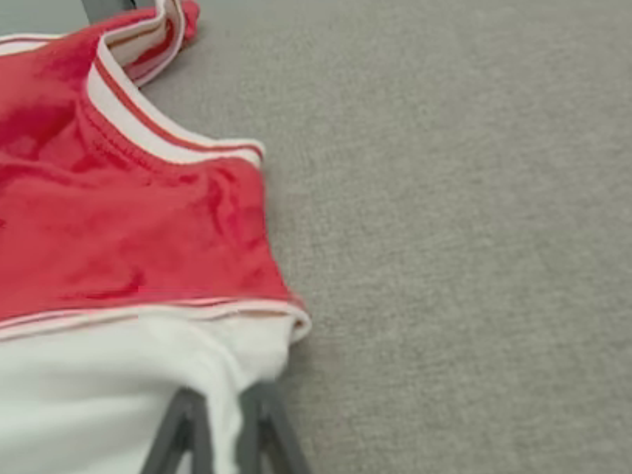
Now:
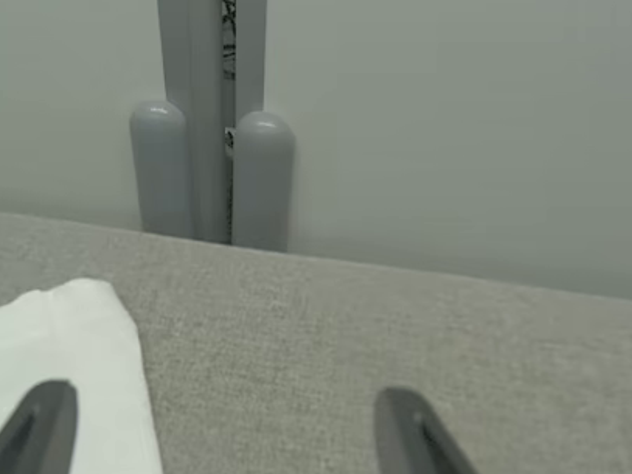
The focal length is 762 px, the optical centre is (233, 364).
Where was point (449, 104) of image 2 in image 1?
out of view
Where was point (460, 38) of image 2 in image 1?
out of view
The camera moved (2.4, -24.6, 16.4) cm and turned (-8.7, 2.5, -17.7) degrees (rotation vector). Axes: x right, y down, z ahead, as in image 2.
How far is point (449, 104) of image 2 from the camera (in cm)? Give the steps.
Same point in image 1: out of view, so can't triangulate
Depth ≈ 44.6 cm
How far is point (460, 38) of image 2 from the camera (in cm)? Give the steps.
Same point in image 1: out of view, so can't triangulate
Depth ≈ 41.6 cm
